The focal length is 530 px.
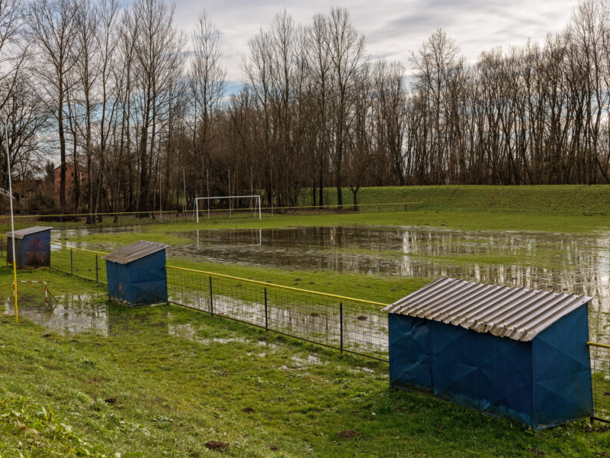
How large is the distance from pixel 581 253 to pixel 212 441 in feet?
71.1

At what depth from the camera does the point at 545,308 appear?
22.7 feet

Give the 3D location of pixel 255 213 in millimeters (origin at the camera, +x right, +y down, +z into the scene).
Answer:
(-5274, -1677, 56492)

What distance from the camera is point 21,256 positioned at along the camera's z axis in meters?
20.9

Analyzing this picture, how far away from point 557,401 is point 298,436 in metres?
3.24

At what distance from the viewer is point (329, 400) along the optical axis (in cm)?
778

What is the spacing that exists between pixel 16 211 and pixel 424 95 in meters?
56.4

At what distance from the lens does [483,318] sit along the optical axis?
7.01 m

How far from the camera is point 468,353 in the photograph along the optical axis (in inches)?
277

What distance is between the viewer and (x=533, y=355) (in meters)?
6.35

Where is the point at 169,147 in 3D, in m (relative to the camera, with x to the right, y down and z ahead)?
(-14.71, -8.82, 57.14)

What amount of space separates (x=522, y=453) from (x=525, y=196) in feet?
180

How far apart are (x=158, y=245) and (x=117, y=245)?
53.1 ft

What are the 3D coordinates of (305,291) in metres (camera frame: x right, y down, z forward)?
(0.01, 1.29, 10.99)

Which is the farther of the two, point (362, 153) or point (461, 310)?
point (362, 153)

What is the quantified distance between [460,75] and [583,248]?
56.4m

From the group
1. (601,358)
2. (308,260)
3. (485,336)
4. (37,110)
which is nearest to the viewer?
(485,336)

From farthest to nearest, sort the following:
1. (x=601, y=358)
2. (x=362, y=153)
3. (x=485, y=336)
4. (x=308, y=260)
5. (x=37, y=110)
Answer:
(x=362, y=153), (x=37, y=110), (x=308, y=260), (x=601, y=358), (x=485, y=336)

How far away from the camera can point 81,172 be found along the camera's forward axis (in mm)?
59761

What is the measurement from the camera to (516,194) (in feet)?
189

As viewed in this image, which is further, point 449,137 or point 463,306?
point 449,137

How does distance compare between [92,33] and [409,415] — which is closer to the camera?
[409,415]

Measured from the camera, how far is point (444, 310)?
7.48 meters
